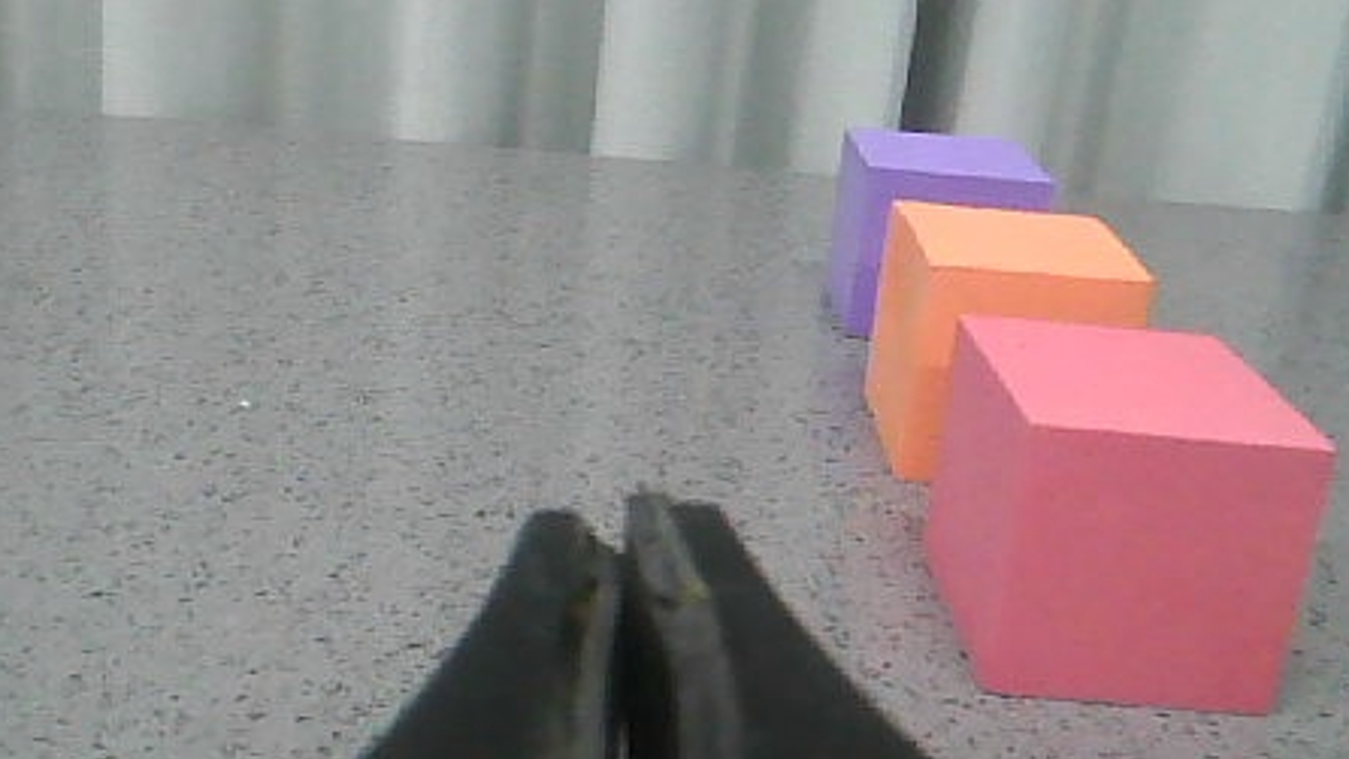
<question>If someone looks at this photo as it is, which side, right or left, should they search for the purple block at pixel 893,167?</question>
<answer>right</answer>
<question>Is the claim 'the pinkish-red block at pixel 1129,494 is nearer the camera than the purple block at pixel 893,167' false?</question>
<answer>no</answer>
